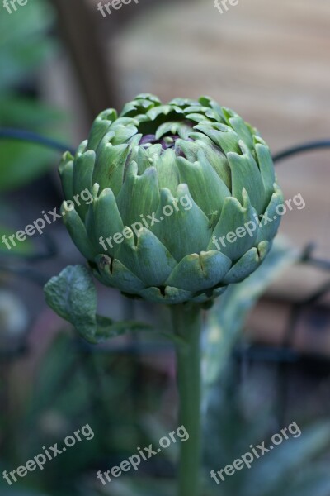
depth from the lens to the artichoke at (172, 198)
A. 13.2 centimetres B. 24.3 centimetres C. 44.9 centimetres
C
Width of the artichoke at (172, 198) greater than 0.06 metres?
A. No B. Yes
B
